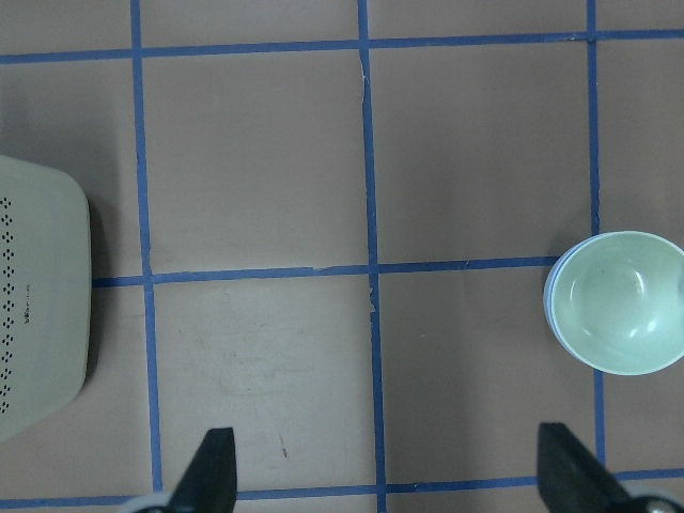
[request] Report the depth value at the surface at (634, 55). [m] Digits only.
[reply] 0.531
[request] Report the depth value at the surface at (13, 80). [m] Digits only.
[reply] 0.517
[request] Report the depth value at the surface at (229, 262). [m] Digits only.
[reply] 0.525
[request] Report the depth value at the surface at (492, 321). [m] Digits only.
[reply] 0.536
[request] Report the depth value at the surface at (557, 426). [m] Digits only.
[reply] 0.139
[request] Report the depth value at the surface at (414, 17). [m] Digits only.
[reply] 0.521
